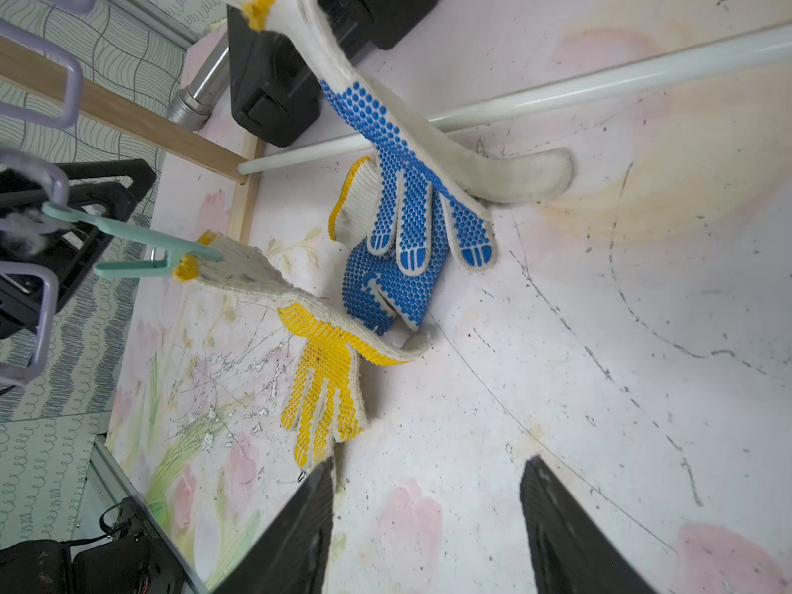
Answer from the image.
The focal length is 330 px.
fingers to the glove @ (325, 413) how far -> 203 mm
Gripper-to-white rod @ (671, 67) alignment offset, please. -> right: 127 mm, then up: 108 mm
what's the forward distance to the white rod @ (671, 67) from the fingertips along the gripper's axis -> 142 mm
